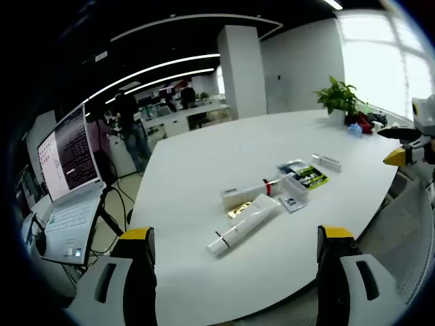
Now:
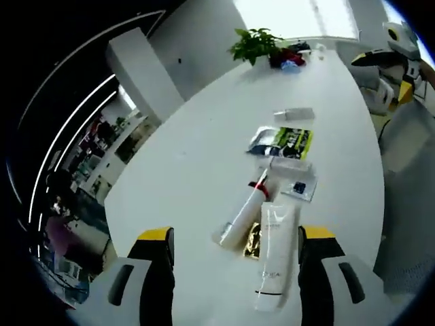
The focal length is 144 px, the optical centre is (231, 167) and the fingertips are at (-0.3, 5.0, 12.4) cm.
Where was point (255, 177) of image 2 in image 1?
[269, 179]
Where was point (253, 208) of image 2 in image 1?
[254, 193]
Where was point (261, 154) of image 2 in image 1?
[285, 172]
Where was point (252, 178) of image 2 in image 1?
[267, 178]
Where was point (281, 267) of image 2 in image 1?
[242, 228]
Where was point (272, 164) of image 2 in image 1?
[285, 179]
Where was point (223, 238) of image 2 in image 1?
[225, 196]
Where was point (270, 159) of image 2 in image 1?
[285, 176]
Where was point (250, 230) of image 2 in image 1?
[243, 203]
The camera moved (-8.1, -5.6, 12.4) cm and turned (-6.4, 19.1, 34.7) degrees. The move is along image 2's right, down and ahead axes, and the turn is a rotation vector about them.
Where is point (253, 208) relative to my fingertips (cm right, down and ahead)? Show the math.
Match in image 1: (254, 193)
Lens distortion: small
Without the rotation = (254, 193) rotated by (6.4, -19.1, -34.7) degrees = (214, 174)
Parallax in x = 214 - 253 = -39 px
Pixels from centre = 214 - 231 = -17 px
Depth = (focal length * move right - pixels from centre * move ahead) / parallax = (144 * (-8.1) - (-17) * 12.4) / (-39) = (-1166.4 - (-210.8)) / (-39) = -955.6 / (-39) = 24.5 cm
Right of the camera ≈ 3.8 cm
Down from the camera ≈ 7.3 cm
From the fingertips = (right, down, depth) - fingertips = (3.8, 7.3, 24.5) - (-0.3, 5.0, 12.4) = (4.1, 2.3, 12.1) cm
Between the fingers? no
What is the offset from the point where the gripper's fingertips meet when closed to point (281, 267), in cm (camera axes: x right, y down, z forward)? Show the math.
Match in image 1: (242, 228)
Lens distortion: too large to triangulate
Estimated depth ≈ 16.3 cm
Right of the camera ≈ 7.1 cm
Down from the camera ≈ 14.4 cm
From the fingertips = (right, down, depth) - fingertips = (7.1, 14.4, 16.3) - (-0.3, 5.0, 12.4) = (7.4, 9.4, 3.9) cm
Between the fingers? no
